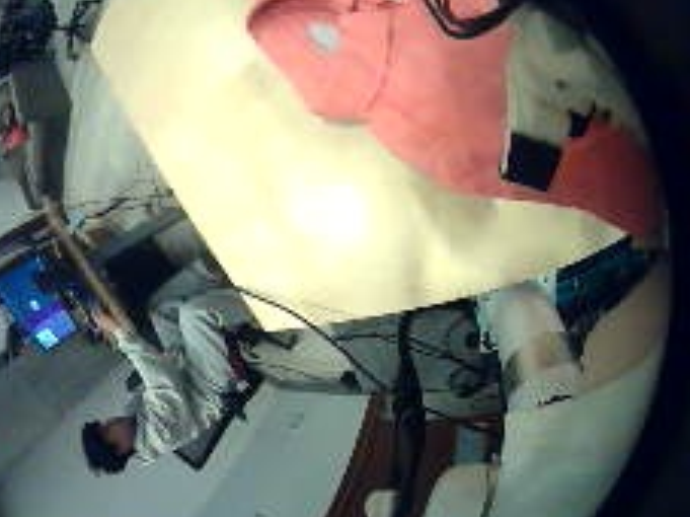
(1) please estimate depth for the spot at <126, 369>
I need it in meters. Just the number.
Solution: 1.270
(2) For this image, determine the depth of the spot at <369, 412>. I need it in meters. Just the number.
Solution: 1.388
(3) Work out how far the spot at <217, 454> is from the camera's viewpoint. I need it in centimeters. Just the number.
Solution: 116.6
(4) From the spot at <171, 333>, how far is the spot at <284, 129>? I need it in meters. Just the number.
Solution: 1.154
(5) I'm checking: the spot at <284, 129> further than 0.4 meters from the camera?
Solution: nope
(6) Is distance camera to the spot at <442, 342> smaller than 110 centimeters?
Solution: yep
